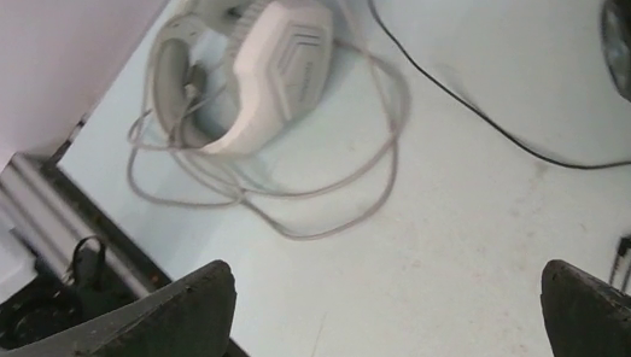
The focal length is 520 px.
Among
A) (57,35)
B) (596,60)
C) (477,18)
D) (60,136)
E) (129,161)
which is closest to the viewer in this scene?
(596,60)

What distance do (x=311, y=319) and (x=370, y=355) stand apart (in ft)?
0.206

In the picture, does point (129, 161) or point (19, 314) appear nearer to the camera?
point (19, 314)

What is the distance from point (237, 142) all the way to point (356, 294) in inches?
6.76

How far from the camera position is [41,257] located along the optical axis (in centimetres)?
63.6

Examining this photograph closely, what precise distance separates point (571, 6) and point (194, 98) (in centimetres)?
37.3

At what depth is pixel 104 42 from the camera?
0.731 metres

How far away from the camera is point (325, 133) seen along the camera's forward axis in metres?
0.498

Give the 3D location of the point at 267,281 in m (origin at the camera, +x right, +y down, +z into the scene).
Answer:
(-0.042, 0.094, 0.476)

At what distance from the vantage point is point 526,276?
36.6 cm

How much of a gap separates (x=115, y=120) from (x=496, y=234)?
1.545ft

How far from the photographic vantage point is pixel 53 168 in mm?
695

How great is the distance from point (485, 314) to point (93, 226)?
44.7 cm

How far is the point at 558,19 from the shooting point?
16.49 inches

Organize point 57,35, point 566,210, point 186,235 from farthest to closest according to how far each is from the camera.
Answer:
point 57,35
point 186,235
point 566,210

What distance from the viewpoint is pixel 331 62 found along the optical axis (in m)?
0.522

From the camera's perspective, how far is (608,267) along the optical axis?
1.117 ft

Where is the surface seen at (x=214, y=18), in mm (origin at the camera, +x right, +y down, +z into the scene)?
(-94, -153, 526)

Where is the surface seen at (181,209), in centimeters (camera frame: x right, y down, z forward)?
(-13.5, 3.3, 55.6)

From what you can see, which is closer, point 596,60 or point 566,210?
point 566,210

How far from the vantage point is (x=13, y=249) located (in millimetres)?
411

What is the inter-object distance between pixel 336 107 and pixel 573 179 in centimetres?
22.7

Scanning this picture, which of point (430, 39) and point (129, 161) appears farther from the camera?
point (129, 161)
